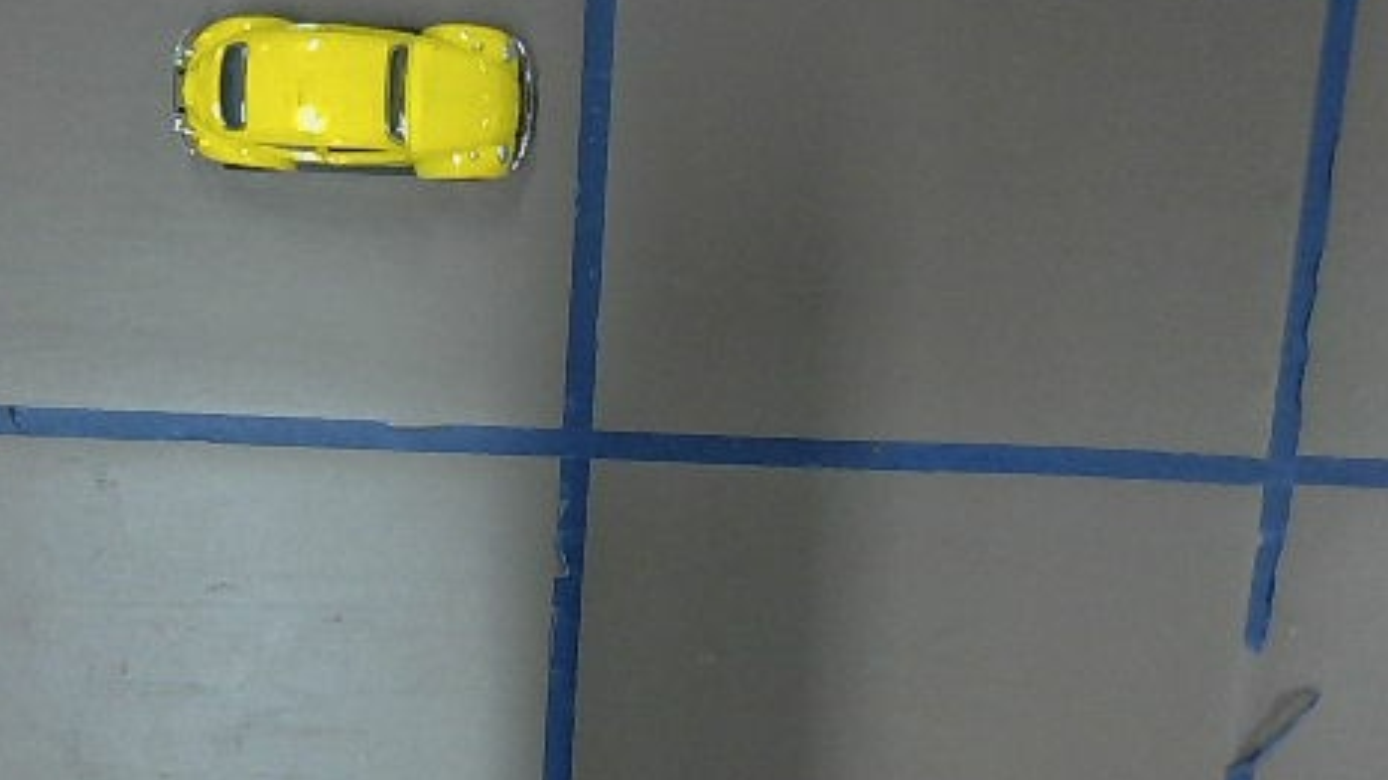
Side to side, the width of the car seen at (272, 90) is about 4.3 centimeters.
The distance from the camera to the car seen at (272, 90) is 42.1 centimeters.
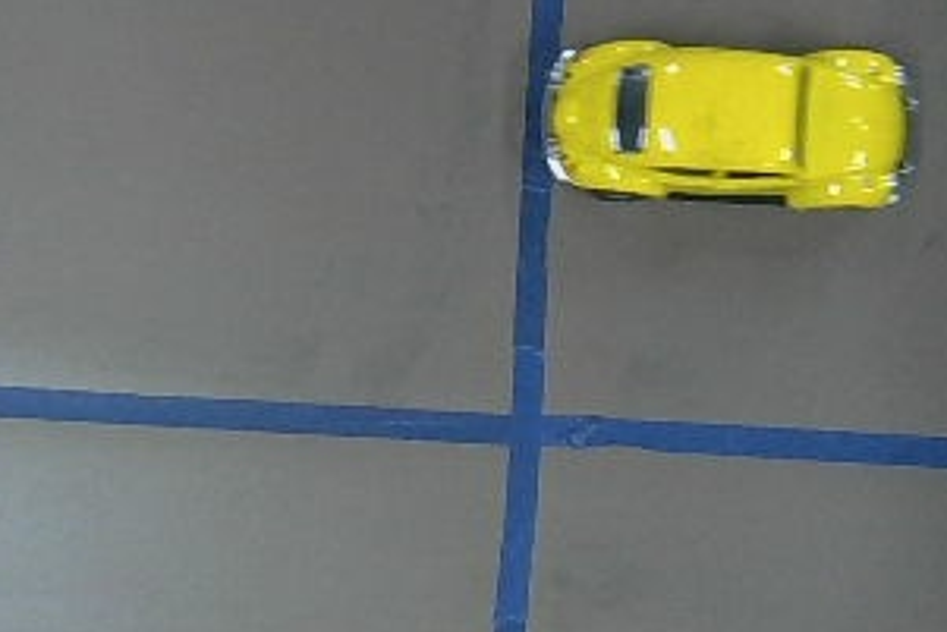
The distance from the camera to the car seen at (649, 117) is 44.3 centimeters.
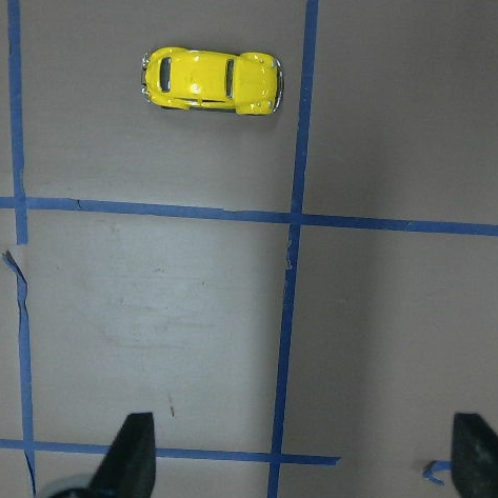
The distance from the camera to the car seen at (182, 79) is 38.1 centimeters.
